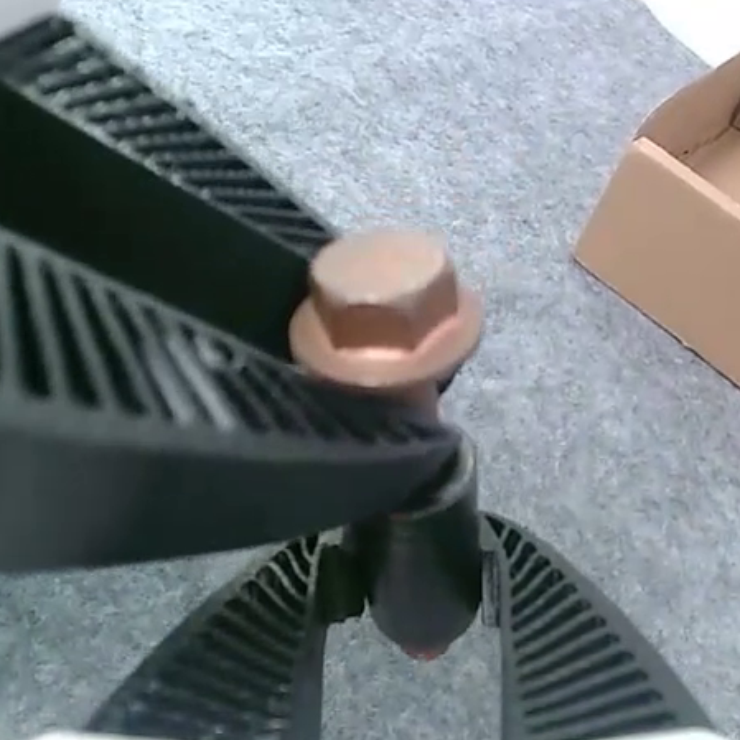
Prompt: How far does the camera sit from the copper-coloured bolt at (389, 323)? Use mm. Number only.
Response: 77

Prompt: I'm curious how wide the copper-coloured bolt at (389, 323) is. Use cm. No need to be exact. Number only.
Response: 2

